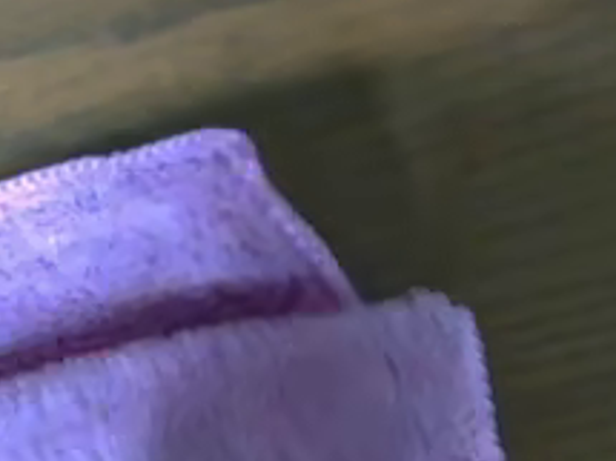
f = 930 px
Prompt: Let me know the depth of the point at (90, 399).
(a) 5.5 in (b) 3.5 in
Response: a

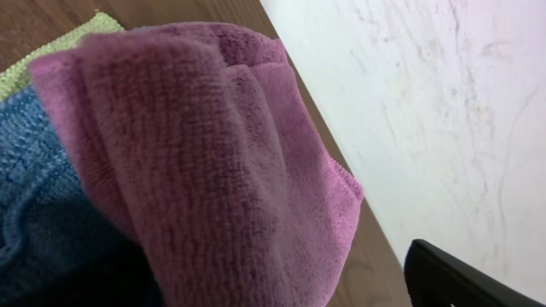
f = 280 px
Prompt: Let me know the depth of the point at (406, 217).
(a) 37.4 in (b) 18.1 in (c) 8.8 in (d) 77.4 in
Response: b

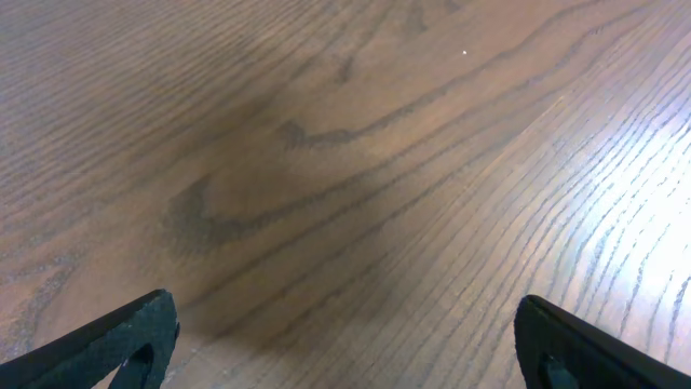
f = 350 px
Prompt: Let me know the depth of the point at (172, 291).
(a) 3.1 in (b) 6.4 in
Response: b

